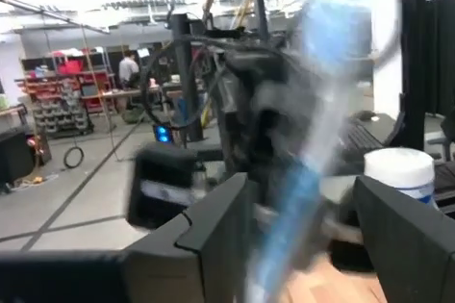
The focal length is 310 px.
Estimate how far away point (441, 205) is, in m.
0.715
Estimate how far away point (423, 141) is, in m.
0.569
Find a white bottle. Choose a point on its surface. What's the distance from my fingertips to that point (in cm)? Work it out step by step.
Where the fingertips would meet: pixel (302, 187), depth ≈ 11.0 cm
White bottle: pixel (400, 166), depth ≈ 48.0 cm
Ahead = object depth - fingertip depth = 48.0 - 11.0 = 37.0 cm
Right of the fingertips ≈ 18.5 cm
Down from the fingertips ≈ 3.3 cm
Total distance = √(ahead² + right² + down²) = √(37.0² + 18.5² + 3.3²) = 41.5 cm
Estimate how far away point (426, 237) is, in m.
0.065
